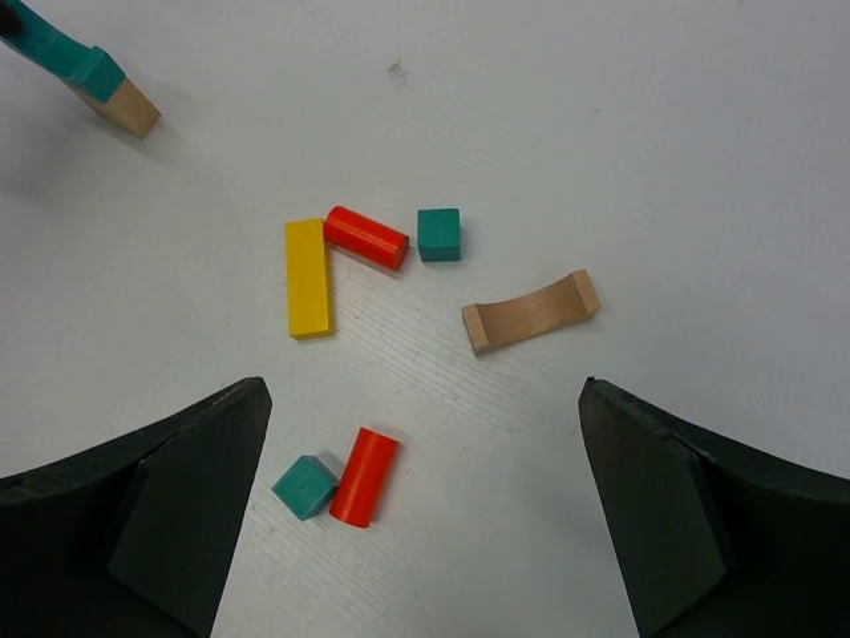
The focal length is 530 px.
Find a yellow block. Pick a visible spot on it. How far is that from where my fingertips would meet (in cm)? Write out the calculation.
Where the fingertips would meet: pixel (420, 390), depth ≈ 14.9 cm
Yellow block: pixel (308, 258), depth ≈ 32.7 cm
Ahead = object depth − fingertip depth = 32.7 − 14.9 = 17.8 cm
Right of the fingertips ≈ -7.0 cm
Down from the fingertips ≈ -5.7 cm
Straight-line distance = √(ahead² + right² + down²) = √(17.8² + (-7.0)² + (-5.7)²) = 20.0 cm
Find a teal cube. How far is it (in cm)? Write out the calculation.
Location: (308, 484)
Edge pixels: (288, 505), (325, 468)
Size in the image = √((325 − 288)² + (505 − 468)²) = 52 px
Real size ≈ 2.7 cm
Distance = focal length × real size ÷ size in the image = 530 × 2.7 ÷ 52 = 27.5 cm
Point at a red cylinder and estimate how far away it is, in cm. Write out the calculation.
Location: (359, 492)
Edge pixels: (348, 523), (380, 434)
Size in the image = √((380 − 348)² + (523 − 434)²) = 95 px
Real size ≈ 4.9 cm
Distance = focal length × real size ÷ size in the image = 530 × 4.9 ÷ 95 = 27.3 cm
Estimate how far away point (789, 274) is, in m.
0.31
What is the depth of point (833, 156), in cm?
32.3
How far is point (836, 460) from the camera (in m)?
0.28
